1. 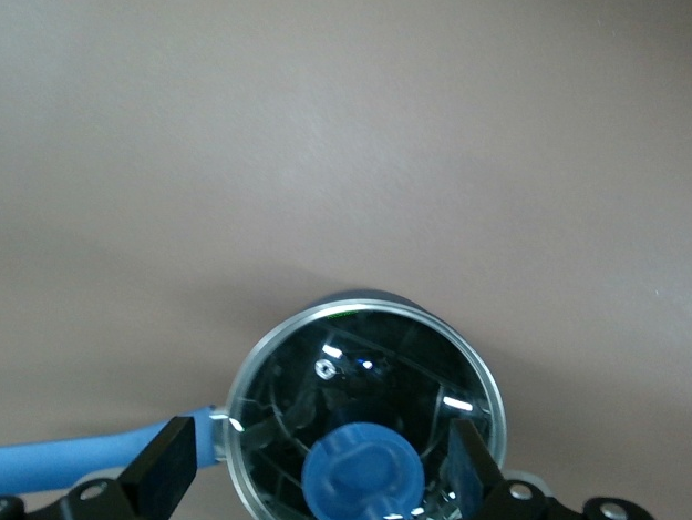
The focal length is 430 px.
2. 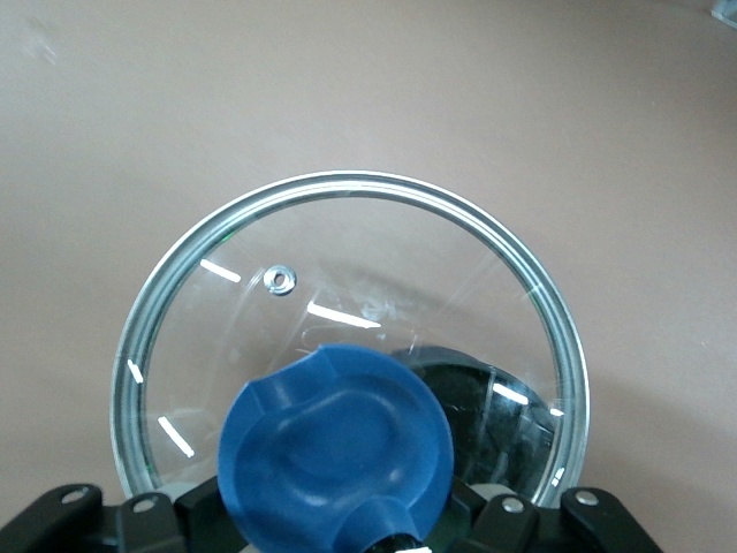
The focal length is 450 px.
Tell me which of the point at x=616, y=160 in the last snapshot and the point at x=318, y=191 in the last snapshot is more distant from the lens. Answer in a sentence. Measured from the camera, the farther of the point at x=616, y=160 in the last snapshot and the point at x=318, y=191 in the last snapshot is the point at x=616, y=160 in the last snapshot.
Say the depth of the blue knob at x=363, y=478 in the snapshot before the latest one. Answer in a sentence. The blue knob at x=363, y=478 in the snapshot before the latest one sits 21.6 centimeters from the camera.
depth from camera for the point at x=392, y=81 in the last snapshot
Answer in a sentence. The point at x=392, y=81 in the last snapshot has a depth from the camera of 35.6 centimeters.
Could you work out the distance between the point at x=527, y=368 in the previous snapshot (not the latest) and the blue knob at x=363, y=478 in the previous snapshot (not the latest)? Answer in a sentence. Taking depth into account, the point at x=527, y=368 in the previous snapshot (not the latest) and the blue knob at x=363, y=478 in the previous snapshot (not the latest) are 18.7 centimeters apart.
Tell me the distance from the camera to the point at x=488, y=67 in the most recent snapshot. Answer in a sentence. The point at x=488, y=67 in the most recent snapshot appears at a camera distance of 35.8 centimeters.
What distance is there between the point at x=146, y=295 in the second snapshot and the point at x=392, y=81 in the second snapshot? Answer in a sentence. A straight line from the point at x=146, y=295 in the second snapshot to the point at x=392, y=81 in the second snapshot would be 27.2 centimeters long.
